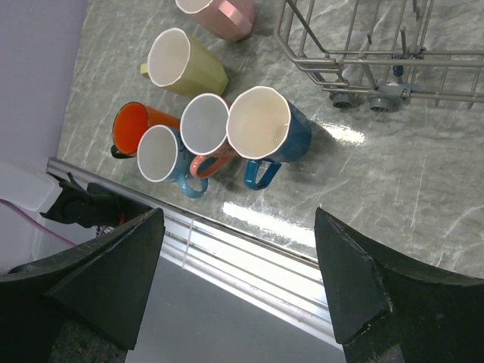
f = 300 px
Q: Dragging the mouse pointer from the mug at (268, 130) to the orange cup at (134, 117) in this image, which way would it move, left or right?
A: Left
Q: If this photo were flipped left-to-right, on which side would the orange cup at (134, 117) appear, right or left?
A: Right
